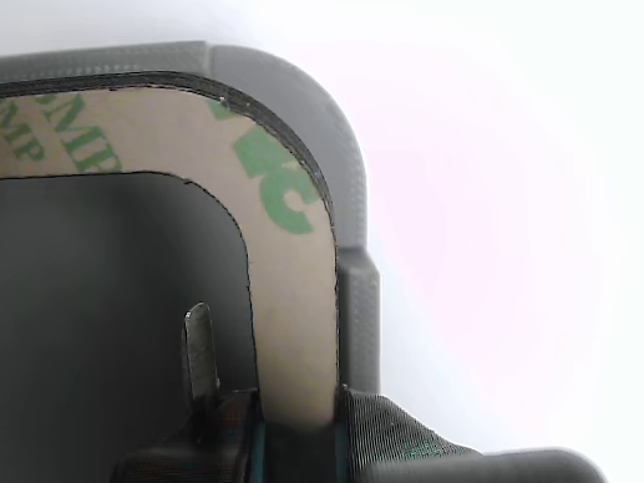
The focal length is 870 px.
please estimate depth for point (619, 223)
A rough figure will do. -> 241 millimetres.
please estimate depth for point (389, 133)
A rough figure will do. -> 230 millimetres.
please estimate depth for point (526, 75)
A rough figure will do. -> 231 millimetres.
